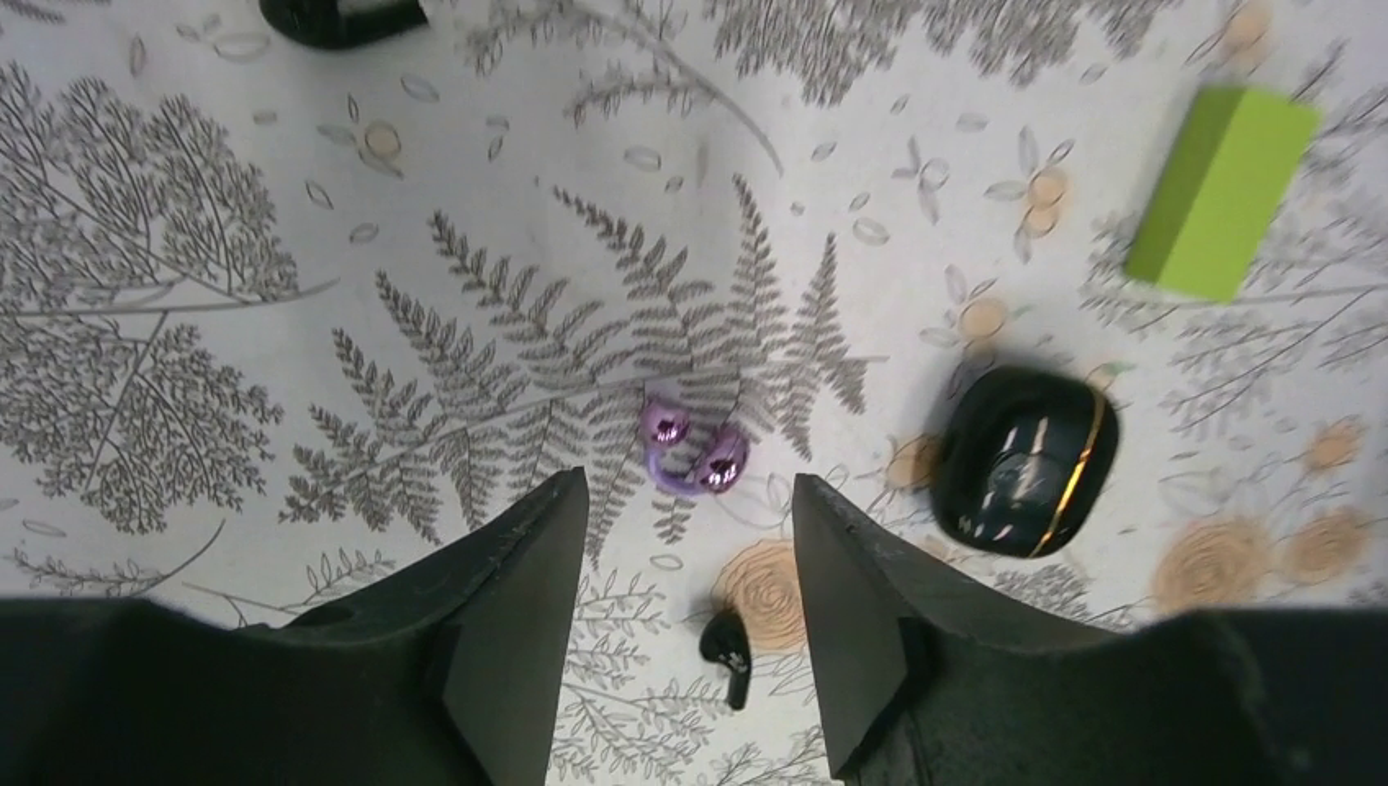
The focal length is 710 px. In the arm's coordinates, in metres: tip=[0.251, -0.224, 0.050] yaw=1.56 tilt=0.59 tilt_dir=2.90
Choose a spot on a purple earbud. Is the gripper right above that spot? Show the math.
Purple earbud: pixel (721, 465)
Spot straight below the gripper: (667, 429)
Gap right in the picture ≈ 0.014 m
Gap up in the picture ≈ -0.011 m
Picture right, in the arm's axes = (cos(yaw), sin(yaw)) = (cos(1.56), sin(1.56)) = (0.011, 1.000)
Picture up, in the arm's axes = (-sin(yaw), cos(yaw)) = (-1.000, 0.011)
Move = gap right · picture right + gap up · picture up = 0.014 · (0.011, 1.000) + (-0.011) · (-1.000, 0.011) = (0.011, 0.014) m
Target = tip + move = (0.251, -0.224) + (0.011, 0.014) = (0.262, -0.210) m
Distance to move = √(0.011² + 0.014²) = 0.018 m
Lined up (within 0.02 m)? 0.018 < 0.02, so yes
